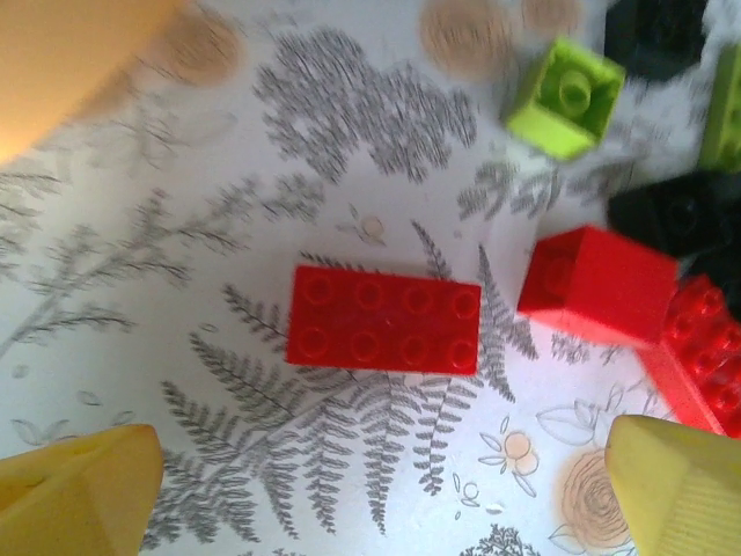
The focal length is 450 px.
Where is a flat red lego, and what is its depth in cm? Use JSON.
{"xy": [384, 320], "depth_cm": 14.6}
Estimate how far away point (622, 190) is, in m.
0.192
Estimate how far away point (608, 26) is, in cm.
19.6
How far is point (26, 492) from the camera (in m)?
0.071
